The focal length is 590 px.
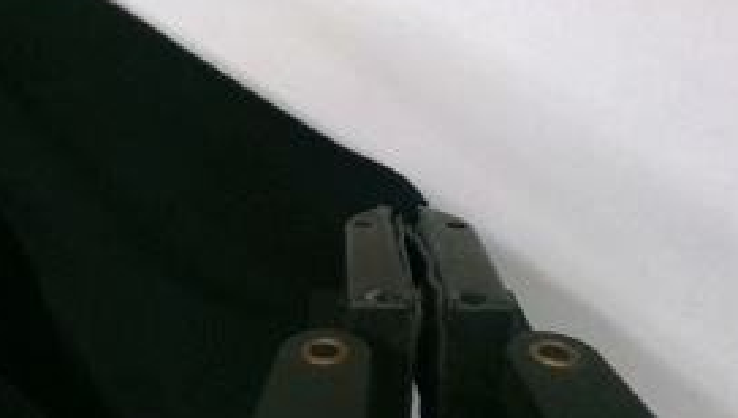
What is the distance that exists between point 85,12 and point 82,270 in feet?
0.362

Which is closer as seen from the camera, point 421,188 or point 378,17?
point 421,188

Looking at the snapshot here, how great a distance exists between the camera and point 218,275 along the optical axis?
182 millimetres

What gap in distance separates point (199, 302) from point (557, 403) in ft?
0.455

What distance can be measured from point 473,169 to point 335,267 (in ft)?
0.189

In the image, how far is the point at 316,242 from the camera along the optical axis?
18.4cm

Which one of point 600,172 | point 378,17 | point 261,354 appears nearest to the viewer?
point 261,354

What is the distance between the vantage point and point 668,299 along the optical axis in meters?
0.178

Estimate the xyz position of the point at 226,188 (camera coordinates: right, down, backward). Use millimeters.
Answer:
(-48, -7, -196)

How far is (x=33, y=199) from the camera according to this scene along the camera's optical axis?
0.649ft

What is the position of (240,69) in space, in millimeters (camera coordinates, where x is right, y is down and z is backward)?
(-48, -52, -219)

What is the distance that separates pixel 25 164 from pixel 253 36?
0.095m

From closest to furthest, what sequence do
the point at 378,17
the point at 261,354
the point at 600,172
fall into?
1. the point at 261,354
2. the point at 600,172
3. the point at 378,17

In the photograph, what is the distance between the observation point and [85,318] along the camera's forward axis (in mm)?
180

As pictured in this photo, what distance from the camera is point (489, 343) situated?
2.96 inches

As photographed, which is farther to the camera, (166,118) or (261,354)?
(166,118)

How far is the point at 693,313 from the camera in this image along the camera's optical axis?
6.94 inches

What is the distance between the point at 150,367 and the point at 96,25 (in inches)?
5.46

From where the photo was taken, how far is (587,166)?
0.647ft

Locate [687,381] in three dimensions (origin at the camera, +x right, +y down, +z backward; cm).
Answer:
(8.9, 4.8, -16.8)

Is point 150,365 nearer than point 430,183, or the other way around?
point 150,365

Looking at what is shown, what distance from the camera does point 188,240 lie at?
188 millimetres

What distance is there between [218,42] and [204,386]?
5.09 inches
